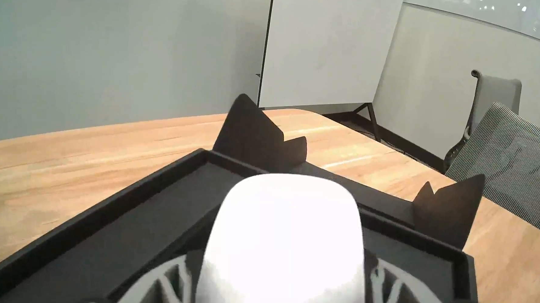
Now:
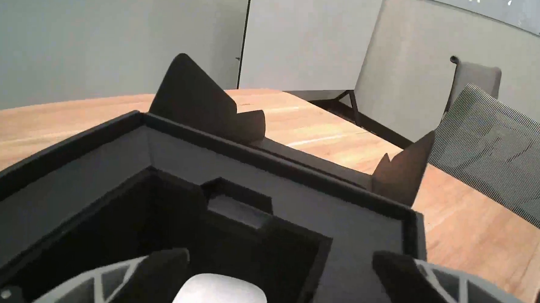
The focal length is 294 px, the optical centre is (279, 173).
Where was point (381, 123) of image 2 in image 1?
[399, 135]
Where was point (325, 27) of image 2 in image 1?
[343, 42]
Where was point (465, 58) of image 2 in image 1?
[485, 72]
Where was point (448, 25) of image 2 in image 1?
[466, 37]
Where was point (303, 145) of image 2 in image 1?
[336, 167]
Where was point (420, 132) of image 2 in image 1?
[443, 146]
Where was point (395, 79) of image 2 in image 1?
[413, 91]
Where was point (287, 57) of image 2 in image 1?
[306, 73]
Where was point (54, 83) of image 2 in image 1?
[79, 100]
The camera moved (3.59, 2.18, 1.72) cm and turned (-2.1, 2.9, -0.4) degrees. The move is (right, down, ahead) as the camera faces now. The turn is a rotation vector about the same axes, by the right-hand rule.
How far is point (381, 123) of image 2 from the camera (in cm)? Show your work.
Match in image 1: (399, 135)
Lens distortion: small
Without the rotation = (399, 135) rotated by (2.1, -2.9, 0.4) degrees = (383, 126)
Shift in y = 126 - 123 = 3 px, too small to triangulate
Depth by eye ≈ 268.4 cm
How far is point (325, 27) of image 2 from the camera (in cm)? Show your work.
Match in image 1: (343, 42)
Lens distortion: small
Without the rotation = (343, 42) rotated by (2.1, -2.9, 0.4) degrees = (329, 31)
Shift in x = 329 - 325 = 4 px, too small to triangulate
Depth by eye ≈ 206.2 cm
